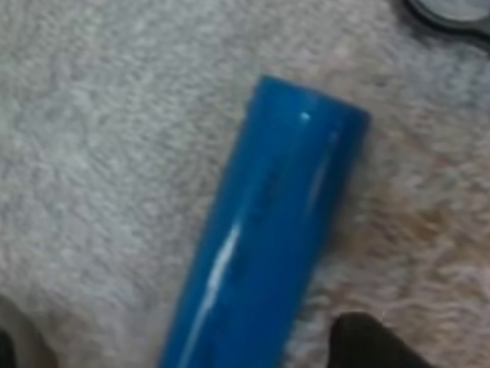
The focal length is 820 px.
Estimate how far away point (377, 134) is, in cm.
13.2
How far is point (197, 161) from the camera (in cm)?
14.0
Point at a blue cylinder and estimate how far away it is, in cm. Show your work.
Position in the image: (302, 136)
Opposite edges: (195, 254), (304, 294)
Apparent size = √((304 - 195)² + (294 - 254)²) = 116 px
Physical size ≈ 1.8 cm
Distance from the camera = focal length · physical size / apparent size = 820 · 1.8 / 116 = 12.7 cm
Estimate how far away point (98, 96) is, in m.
0.14
